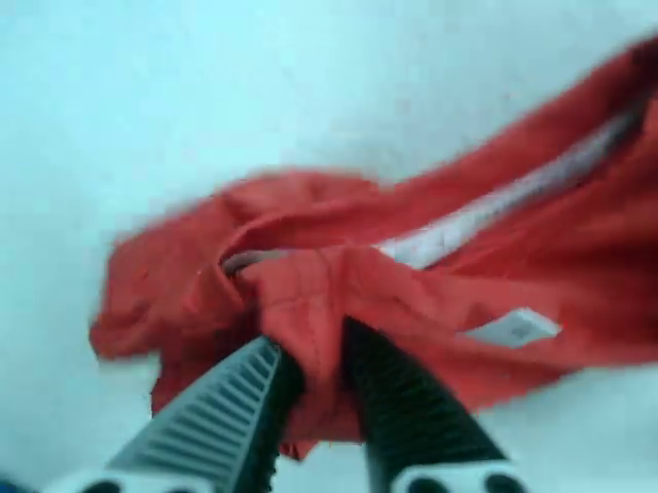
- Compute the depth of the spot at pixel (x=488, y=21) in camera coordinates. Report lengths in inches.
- 8.0 inches.
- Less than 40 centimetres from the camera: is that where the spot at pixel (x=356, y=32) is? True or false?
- True.
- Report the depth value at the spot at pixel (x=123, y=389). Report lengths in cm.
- 24.9 centimetres.
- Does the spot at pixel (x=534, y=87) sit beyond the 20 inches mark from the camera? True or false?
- False.
